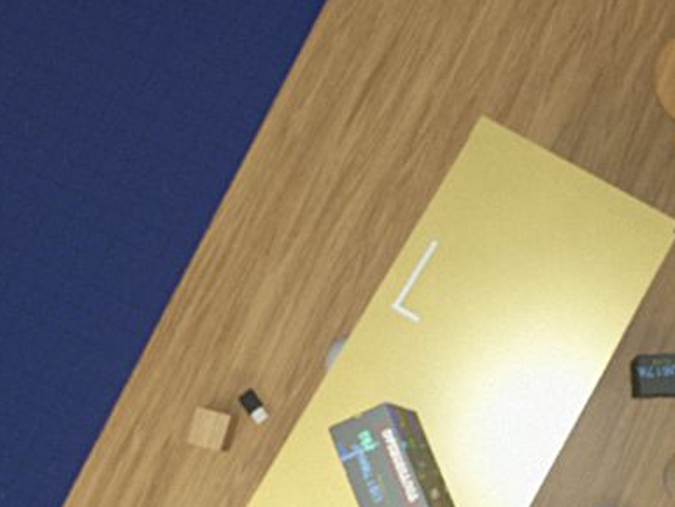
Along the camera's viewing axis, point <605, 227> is seventy-seven centimetres out.
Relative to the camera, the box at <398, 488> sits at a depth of sixty-one centimetres.
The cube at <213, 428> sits one hundred ten centimetres from the camera.
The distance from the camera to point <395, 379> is seventy-eight centimetres.
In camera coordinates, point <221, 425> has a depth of one hundred ten centimetres.
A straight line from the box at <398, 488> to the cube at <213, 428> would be fifty-two centimetres long.
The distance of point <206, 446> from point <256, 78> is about one hundred fourteen centimetres.
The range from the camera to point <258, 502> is seventy-eight centimetres.
